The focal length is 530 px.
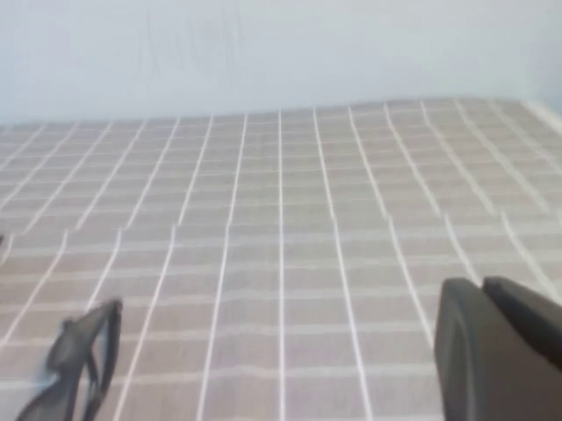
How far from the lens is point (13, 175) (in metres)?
0.66

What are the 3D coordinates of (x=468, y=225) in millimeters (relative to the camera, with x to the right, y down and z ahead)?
(175, 4, 496)

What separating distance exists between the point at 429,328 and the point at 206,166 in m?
0.37

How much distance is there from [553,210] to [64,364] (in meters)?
0.44

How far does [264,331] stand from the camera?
38.1 centimetres

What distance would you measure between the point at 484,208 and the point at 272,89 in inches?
15.92

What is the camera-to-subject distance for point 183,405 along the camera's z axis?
0.33 meters

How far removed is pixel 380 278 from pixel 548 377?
358mm

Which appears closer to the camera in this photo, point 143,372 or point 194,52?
point 143,372

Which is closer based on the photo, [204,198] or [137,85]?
[204,198]

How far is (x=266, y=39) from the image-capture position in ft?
2.54

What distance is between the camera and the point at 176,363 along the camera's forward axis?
1.176ft

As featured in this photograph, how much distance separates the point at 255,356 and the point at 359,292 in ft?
0.34

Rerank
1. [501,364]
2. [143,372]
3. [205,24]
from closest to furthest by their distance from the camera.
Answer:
[501,364]
[143,372]
[205,24]

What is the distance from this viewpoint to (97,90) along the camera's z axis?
0.81m

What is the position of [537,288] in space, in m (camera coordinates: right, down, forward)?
(0.197, 0.051, 0.410)

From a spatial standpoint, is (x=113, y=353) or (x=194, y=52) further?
(x=194, y=52)

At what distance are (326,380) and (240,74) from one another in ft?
1.87

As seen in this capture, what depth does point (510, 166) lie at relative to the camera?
60.4 cm

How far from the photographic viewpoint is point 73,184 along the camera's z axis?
0.63 meters

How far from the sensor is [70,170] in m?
0.67

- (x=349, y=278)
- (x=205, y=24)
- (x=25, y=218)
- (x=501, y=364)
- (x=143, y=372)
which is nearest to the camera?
(x=501, y=364)

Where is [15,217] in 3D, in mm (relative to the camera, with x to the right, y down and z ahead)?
(-276, -4, 562)
